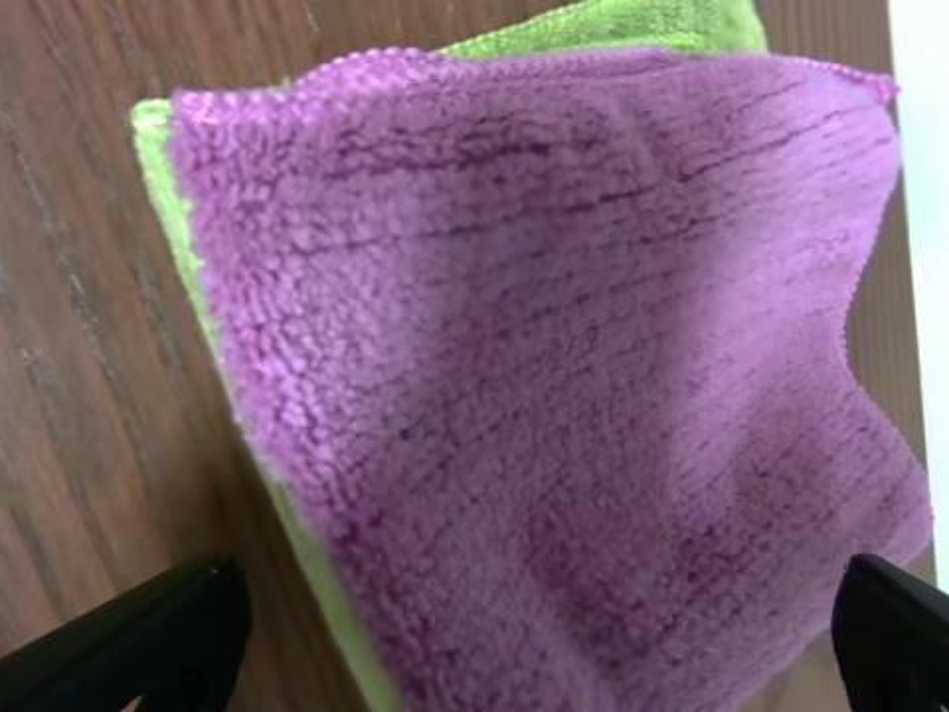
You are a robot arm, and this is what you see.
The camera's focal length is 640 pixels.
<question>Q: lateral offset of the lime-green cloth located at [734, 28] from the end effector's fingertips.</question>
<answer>Estimate: 0.051 m to the right.</answer>
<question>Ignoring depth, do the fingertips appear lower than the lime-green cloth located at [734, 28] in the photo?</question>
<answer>Yes.</answer>
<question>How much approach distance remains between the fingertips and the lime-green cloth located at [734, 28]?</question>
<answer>Around 0.110 m forward.</answer>
